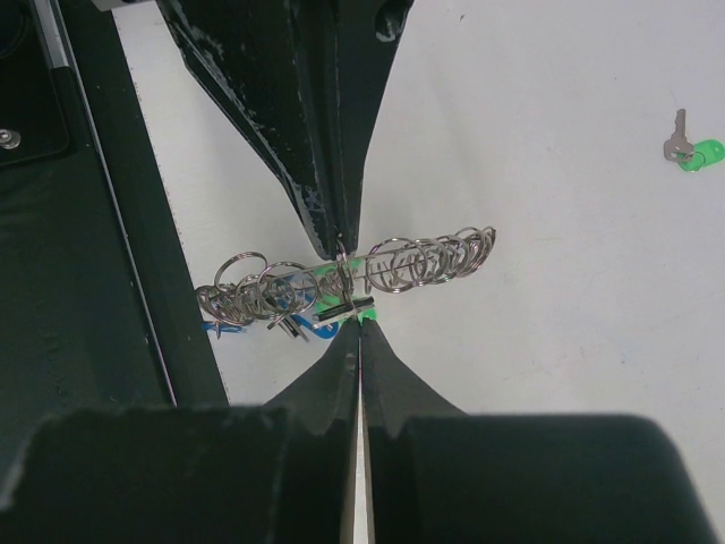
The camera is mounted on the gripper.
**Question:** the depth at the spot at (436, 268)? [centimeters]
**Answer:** 18.6 centimeters

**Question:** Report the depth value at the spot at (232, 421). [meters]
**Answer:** 0.033 meters

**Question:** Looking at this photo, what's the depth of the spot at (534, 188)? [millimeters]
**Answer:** 364 millimeters

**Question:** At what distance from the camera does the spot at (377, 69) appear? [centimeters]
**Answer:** 10.1 centimeters

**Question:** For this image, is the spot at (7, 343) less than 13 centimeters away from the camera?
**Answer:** no

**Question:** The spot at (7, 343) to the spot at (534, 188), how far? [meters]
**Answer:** 0.398 meters

